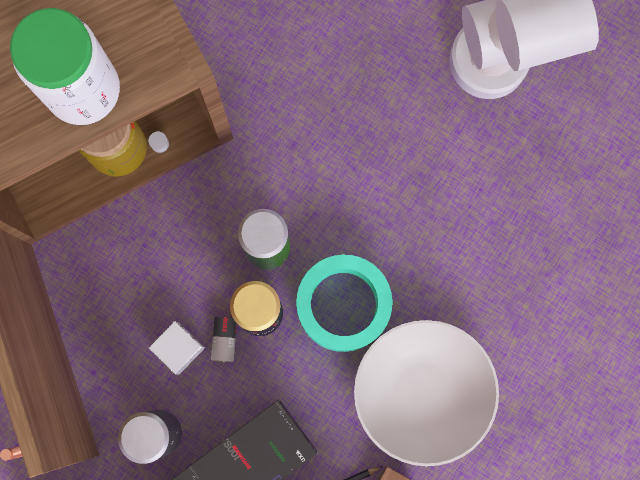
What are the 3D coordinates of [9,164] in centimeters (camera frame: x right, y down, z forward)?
(-28.9, -7.0, 112.3)

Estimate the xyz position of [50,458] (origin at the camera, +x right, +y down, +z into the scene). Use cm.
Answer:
(-25.4, 20.6, 113.3)

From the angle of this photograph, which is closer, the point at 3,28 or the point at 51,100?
the point at 51,100

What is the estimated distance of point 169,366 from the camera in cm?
134.8

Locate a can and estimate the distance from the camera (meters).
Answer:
(149, 436), 1.248 meters

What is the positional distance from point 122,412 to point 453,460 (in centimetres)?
38.1

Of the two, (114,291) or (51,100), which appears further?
(114,291)

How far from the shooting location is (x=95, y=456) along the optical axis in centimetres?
134.8

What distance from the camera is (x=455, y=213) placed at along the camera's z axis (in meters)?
1.41

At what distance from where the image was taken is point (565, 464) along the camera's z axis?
1380mm

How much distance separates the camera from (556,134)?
1.43m

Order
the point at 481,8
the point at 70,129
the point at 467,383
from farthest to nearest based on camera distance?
1. the point at 467,383
2. the point at 481,8
3. the point at 70,129

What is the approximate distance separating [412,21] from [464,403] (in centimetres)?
45.7

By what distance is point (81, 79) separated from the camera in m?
1.00

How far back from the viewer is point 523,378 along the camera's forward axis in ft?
4.57

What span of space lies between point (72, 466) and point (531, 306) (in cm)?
56.0

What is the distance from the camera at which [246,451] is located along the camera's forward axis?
51.33 inches

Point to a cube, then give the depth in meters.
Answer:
[176,347], 1.351 meters

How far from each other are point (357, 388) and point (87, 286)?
33.7 centimetres
